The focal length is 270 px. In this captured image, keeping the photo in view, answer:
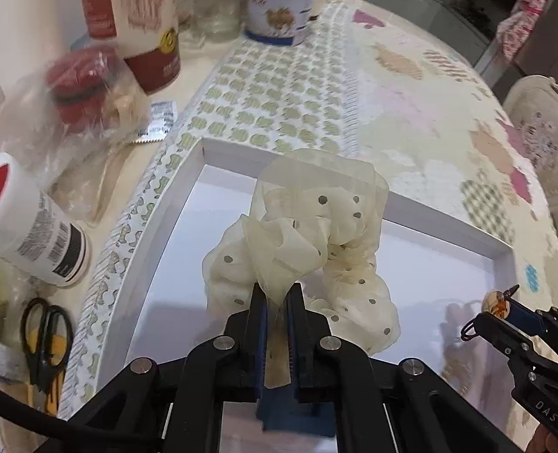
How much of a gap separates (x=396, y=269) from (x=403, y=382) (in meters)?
0.162

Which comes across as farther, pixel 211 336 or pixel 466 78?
pixel 466 78

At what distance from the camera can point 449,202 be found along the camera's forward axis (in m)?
0.260

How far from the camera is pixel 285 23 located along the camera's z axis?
0.303 meters

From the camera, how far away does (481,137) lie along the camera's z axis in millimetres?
345

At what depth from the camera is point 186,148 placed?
229 millimetres

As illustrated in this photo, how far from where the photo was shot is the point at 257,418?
0.476 ft

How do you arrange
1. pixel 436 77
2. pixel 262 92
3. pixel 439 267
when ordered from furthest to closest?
pixel 436 77 > pixel 262 92 > pixel 439 267

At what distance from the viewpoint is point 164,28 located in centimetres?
20.2

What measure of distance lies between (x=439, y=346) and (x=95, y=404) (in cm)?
24.2

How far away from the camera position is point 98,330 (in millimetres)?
150

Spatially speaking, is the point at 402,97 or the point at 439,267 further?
the point at 402,97

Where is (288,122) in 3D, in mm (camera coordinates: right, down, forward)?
(10, -108, 263)

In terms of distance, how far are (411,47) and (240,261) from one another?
0.618 meters

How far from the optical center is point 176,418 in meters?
0.048

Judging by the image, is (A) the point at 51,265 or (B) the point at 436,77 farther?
(B) the point at 436,77

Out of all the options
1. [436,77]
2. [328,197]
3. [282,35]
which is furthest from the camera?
[436,77]

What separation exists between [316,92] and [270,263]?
0.259 metres

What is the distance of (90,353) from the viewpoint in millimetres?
140

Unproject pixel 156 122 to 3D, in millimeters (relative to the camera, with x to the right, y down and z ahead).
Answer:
(-125, -106, 237)

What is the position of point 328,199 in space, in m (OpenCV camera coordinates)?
(0.023, -0.013, 0.123)

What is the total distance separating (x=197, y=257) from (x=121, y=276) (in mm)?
62

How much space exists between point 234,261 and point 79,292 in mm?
144
